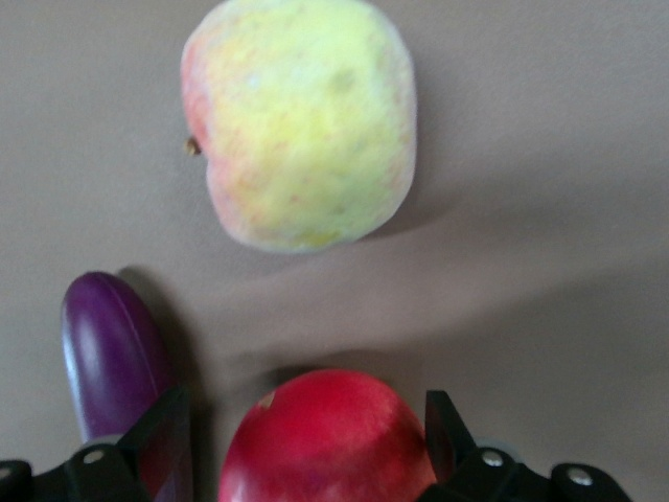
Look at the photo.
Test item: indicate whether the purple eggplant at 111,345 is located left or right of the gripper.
Left, as far as I can tell.
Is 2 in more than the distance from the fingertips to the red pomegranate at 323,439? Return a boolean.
True
